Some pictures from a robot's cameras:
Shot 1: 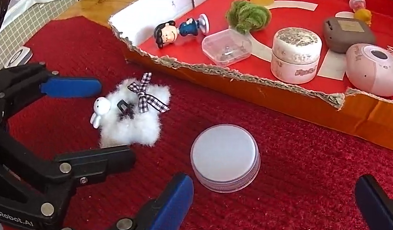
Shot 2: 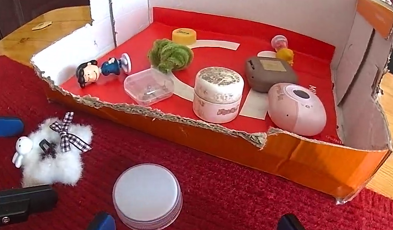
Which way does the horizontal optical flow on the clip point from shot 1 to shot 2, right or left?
Left
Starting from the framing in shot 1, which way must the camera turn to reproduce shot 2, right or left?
Right
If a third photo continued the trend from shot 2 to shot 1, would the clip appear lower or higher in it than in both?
Higher
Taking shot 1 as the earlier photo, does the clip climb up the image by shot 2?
No
